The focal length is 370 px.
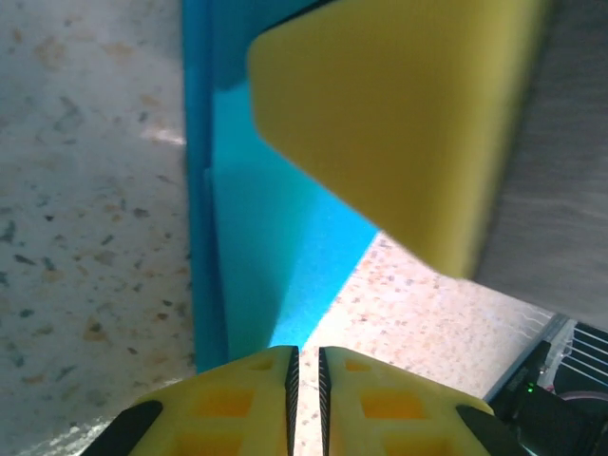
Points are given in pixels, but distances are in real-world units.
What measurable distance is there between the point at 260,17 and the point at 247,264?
5.3 centimetres

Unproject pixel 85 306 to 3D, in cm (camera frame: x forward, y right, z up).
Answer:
(6.7, -4.0, -1.4)

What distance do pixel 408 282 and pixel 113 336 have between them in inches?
4.43

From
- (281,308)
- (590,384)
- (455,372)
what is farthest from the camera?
(590,384)

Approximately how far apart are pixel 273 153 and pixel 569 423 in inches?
16.82

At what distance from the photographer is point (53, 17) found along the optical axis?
0.168 ft

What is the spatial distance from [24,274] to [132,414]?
29 mm

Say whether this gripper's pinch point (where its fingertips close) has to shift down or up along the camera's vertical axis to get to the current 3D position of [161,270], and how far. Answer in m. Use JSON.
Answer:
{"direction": "up", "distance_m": 0.026}

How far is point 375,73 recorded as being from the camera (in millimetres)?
40

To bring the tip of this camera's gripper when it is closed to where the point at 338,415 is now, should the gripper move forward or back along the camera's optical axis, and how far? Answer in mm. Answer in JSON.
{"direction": "back", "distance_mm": 33}

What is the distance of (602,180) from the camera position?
1.37 inches

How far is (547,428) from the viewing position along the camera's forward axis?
35.5 centimetres

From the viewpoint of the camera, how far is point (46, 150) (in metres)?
0.06

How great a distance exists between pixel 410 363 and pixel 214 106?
0.16 m

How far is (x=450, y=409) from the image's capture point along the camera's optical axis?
6.0 centimetres

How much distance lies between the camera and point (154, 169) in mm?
67

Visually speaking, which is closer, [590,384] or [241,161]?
[241,161]

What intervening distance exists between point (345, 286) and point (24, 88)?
96mm

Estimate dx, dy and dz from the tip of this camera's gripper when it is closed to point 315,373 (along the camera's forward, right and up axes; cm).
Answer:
(3.4, 0.3, -1.6)

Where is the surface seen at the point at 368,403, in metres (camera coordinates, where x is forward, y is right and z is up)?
(0.067, 0.012, -0.032)

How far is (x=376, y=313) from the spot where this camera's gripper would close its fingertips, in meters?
0.06

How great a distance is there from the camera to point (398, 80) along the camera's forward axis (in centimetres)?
3.8

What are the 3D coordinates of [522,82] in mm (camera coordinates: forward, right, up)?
(33, 20, 13)

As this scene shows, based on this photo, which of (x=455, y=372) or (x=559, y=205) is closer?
(x=559, y=205)

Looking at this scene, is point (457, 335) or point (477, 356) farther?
point (477, 356)

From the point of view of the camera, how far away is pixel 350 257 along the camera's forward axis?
0.12 meters

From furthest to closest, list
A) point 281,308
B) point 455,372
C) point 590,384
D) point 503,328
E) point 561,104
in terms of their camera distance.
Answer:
point 590,384 > point 503,328 > point 455,372 > point 281,308 > point 561,104
